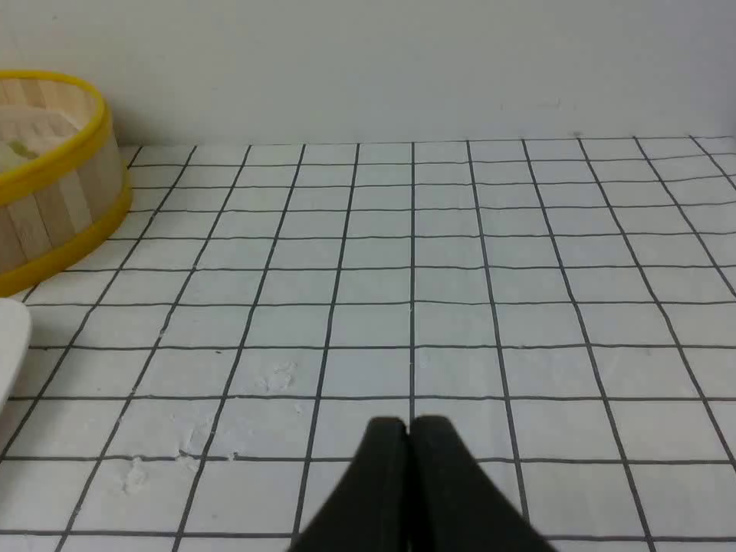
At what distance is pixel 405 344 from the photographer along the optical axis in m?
0.38

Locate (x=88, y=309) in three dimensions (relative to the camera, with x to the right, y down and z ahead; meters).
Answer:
(-0.167, 0.020, 0.421)

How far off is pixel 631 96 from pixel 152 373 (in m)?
0.44

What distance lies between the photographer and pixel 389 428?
0.11 metres

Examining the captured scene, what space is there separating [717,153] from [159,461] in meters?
0.48

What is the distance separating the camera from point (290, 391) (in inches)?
13.87

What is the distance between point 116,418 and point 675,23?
49.5 centimetres

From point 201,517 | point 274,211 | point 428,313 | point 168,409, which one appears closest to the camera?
point 201,517

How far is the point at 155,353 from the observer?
0.38 meters

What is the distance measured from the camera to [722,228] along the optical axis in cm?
46.6

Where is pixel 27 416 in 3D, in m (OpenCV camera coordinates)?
(-0.168, 0.070, 0.348)

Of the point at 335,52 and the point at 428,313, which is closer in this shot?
the point at 428,313

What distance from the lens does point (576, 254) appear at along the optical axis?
44.6 centimetres

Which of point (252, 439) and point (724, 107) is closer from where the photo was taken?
point (252, 439)

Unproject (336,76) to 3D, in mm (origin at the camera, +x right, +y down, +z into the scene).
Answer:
(-26, -167, 584)

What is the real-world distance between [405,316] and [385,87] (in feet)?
0.86

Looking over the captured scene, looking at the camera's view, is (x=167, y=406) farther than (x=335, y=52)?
No

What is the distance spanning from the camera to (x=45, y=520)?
0.30 m

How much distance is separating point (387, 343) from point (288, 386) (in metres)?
0.06

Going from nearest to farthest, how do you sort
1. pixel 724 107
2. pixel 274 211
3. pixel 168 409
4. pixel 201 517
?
pixel 201 517 → pixel 168 409 → pixel 274 211 → pixel 724 107

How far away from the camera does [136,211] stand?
0.52 metres

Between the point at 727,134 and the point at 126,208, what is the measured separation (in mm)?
499

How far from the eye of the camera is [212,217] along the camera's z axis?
0.51 m
